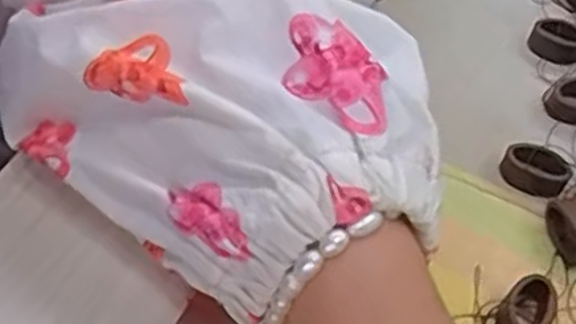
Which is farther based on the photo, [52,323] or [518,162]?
[518,162]

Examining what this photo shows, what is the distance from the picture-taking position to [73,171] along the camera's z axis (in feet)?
0.72

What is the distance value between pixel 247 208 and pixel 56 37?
0.07 metres

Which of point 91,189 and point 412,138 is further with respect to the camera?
point 91,189

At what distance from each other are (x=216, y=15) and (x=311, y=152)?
4.6 cm

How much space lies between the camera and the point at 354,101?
0.636ft

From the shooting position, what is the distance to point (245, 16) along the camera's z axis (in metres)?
0.20

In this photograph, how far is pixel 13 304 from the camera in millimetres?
229

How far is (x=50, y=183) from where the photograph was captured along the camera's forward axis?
0.837 ft

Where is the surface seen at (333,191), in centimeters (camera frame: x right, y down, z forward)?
(1.1, 0.7, 18.5)

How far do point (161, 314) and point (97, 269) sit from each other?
0.080 ft

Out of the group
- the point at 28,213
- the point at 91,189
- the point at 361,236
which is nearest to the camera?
the point at 361,236

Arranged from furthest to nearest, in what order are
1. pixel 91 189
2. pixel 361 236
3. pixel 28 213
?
pixel 28 213
pixel 91 189
pixel 361 236

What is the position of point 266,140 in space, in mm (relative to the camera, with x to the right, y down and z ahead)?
(-5, -5, 190)

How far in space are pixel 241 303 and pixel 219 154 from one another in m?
0.04

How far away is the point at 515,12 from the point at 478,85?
0.04 m

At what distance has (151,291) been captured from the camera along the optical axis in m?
0.24

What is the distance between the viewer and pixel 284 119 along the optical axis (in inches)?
7.59

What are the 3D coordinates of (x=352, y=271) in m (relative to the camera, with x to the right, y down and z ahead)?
(0.015, 0.025, 0.183)

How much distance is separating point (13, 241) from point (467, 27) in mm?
189

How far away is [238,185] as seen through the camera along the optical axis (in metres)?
0.19

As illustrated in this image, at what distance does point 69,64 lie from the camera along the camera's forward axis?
212 millimetres
